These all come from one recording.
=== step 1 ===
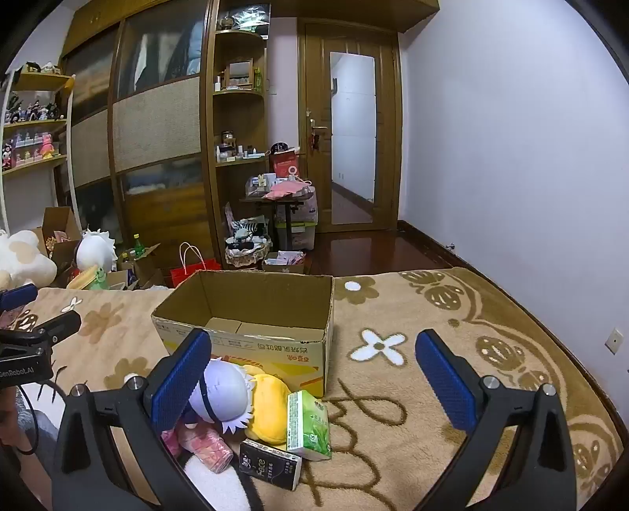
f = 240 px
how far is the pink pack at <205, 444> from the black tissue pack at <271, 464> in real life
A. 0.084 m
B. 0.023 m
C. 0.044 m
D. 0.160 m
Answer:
A.
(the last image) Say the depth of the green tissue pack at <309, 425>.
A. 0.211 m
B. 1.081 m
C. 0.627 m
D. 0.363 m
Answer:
A.
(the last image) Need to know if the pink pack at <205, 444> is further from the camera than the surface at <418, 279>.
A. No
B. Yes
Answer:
A.
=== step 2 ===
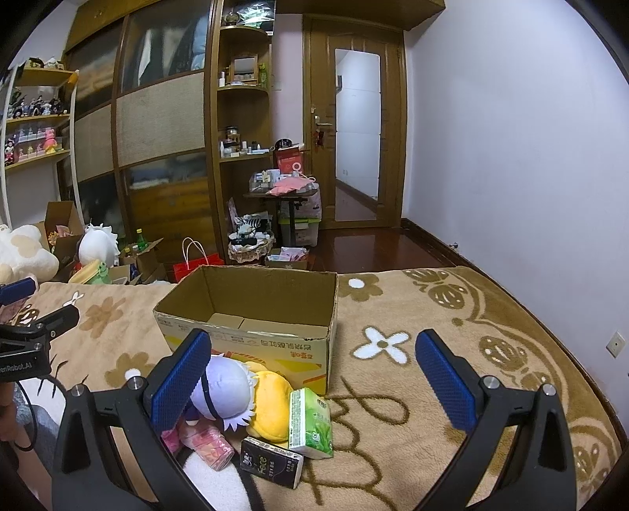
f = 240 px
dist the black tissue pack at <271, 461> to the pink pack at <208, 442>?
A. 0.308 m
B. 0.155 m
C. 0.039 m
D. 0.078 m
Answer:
D.
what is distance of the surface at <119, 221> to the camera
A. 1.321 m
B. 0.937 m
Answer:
A.
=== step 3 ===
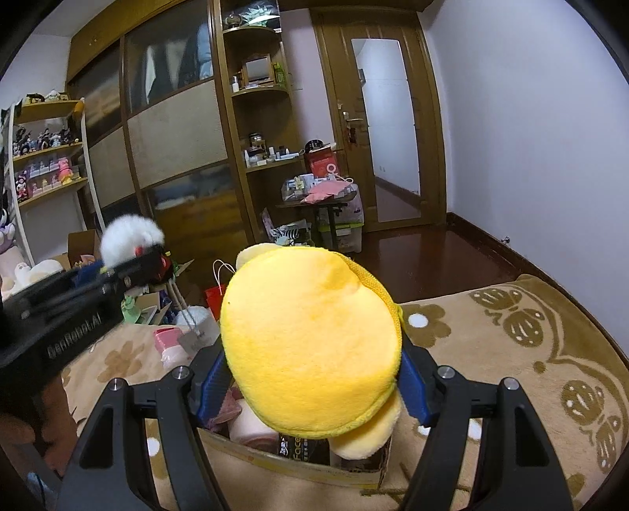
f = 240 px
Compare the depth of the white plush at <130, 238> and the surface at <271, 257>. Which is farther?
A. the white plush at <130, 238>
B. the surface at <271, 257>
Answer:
A.
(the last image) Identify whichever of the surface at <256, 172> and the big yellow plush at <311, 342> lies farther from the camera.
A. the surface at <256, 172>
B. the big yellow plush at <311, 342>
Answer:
A.
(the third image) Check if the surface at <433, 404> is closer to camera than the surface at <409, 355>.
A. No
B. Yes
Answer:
B.
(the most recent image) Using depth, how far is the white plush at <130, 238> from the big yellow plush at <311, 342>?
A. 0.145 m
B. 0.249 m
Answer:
A.
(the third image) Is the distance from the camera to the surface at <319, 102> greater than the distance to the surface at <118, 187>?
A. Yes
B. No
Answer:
A.
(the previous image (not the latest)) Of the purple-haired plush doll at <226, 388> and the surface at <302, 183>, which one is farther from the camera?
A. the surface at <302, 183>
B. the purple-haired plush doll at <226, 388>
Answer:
A.
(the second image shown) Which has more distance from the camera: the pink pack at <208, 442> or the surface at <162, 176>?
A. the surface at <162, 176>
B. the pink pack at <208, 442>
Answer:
A.
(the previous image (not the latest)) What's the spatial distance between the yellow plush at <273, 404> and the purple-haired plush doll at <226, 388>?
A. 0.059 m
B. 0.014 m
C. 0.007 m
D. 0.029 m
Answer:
A.
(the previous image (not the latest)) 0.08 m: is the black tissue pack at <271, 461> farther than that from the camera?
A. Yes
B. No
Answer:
A.
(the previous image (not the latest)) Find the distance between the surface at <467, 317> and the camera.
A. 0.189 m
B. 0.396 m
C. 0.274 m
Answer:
B.
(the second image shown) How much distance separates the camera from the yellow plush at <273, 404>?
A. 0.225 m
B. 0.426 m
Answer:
A.
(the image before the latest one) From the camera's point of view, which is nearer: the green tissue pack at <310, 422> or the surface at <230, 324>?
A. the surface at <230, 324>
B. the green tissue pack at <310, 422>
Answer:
B.
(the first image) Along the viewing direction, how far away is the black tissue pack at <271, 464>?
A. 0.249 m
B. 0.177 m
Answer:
B.
